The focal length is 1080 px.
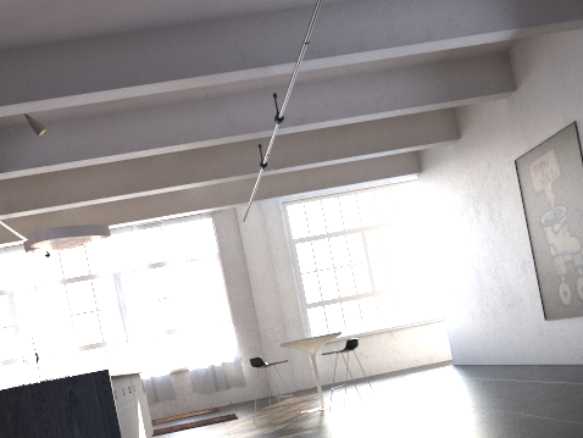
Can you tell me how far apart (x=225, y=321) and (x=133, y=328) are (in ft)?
5.77

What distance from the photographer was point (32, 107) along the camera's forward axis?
10.3 meters

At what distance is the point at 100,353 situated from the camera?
21116 millimetres

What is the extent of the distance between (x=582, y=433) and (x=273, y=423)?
6875 millimetres

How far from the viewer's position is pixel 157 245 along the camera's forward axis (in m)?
21.5

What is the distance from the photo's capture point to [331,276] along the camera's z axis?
21.9 metres

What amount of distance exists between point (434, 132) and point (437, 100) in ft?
9.71

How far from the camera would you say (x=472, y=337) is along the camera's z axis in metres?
17.5

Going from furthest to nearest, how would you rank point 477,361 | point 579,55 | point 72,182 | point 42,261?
1. point 42,261
2. point 477,361
3. point 72,182
4. point 579,55

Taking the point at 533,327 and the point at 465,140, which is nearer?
the point at 533,327

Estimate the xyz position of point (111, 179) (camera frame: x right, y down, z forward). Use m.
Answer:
(-2.56, -0.54, 15.85)

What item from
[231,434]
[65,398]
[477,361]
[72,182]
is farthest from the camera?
[477,361]

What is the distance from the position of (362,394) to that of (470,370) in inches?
75.8

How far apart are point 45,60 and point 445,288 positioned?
33.9 ft

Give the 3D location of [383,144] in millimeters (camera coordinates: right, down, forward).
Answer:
(1376, -1100, 16264)

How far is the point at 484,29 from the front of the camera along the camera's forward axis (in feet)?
34.5

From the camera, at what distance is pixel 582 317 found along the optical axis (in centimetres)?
1241

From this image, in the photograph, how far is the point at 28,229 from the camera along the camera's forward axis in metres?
18.5

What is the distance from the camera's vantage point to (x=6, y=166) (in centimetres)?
1286

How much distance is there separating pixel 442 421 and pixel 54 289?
1337cm

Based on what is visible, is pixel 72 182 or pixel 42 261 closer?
pixel 72 182

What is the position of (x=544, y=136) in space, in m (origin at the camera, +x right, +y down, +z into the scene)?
(2.99, -0.98, 12.76)

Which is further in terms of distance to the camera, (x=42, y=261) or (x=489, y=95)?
(x=42, y=261)
